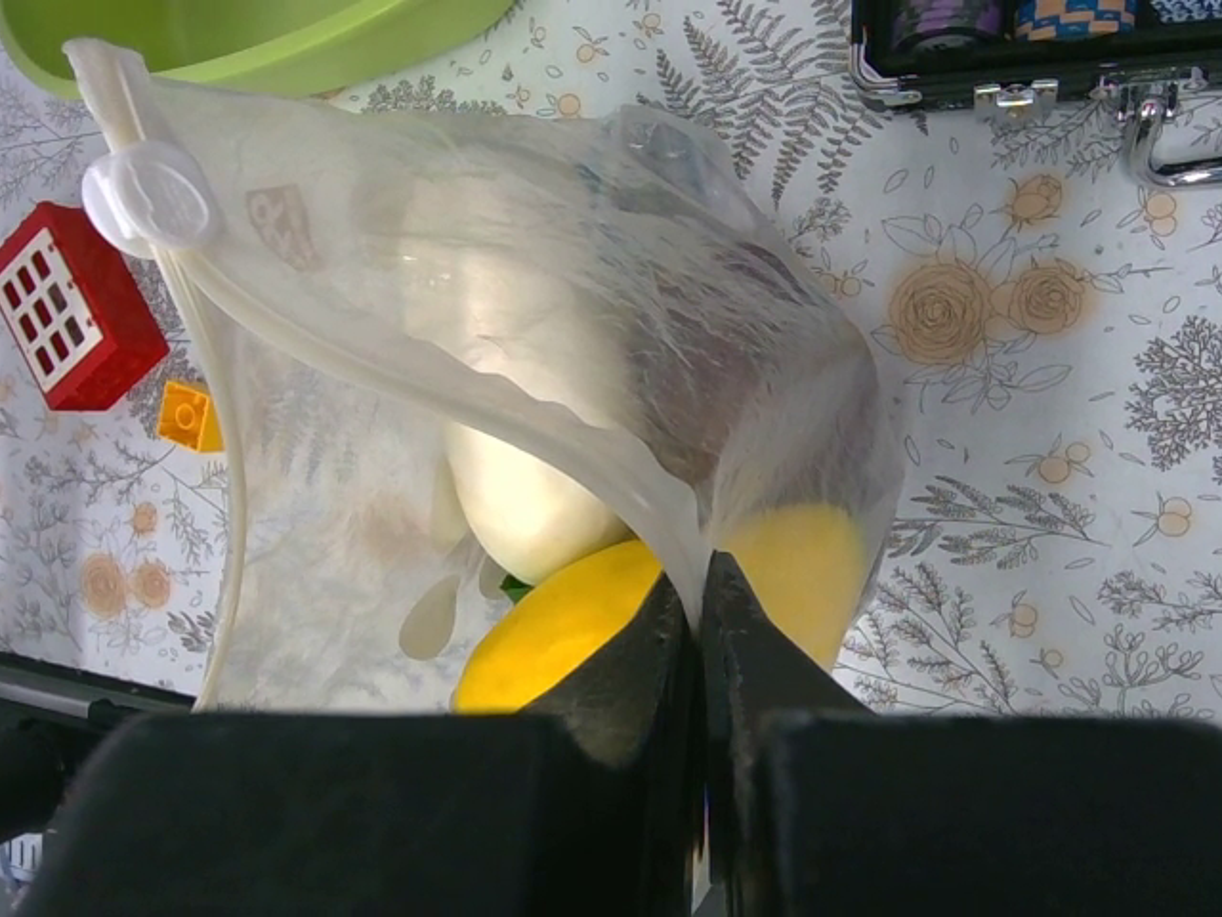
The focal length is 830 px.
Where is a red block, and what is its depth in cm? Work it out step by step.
Location: (83, 325)
Endpoints: (26, 218), (119, 398)
Size in the image = √((119 − 26)² + (398 − 218)²) = 203 px
True size ≈ 10.6 cm
Distance from the camera = focal length × true size ÷ size in the image = 830 × 10.6 ÷ 203 = 43.3 cm
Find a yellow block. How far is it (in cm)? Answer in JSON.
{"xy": [189, 425], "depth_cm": 43.6}
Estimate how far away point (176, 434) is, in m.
0.440
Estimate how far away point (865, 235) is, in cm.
34.4
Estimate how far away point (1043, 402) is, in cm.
32.7
